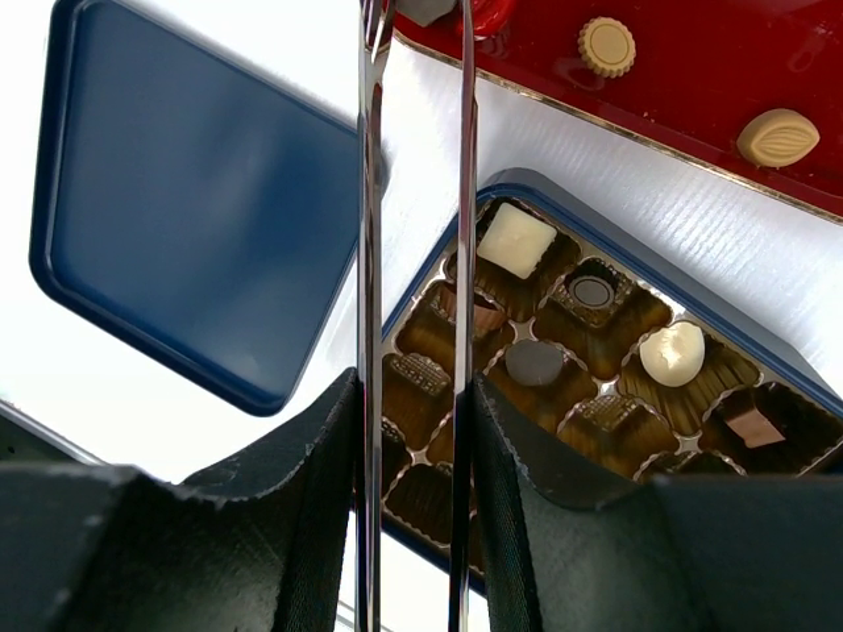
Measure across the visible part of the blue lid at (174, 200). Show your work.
Physical size ≈ 18.6 cm
Edge pixels: (40, 127), (337, 290)
Apparent size = √((337 - 40)² + (290 - 127)²) = 339 px
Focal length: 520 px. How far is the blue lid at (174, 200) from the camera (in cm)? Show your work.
Distance from the camera = focal length × physical size / apparent size = 520 × 18.6 / 339 = 28.5 cm
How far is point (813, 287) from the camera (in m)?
0.227
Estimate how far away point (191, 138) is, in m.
0.269
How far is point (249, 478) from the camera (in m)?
0.069
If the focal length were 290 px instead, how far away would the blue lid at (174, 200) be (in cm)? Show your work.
Distance from the camera = focal length × physical size / apparent size = 290 × 18.6 / 339 = 15.9 cm
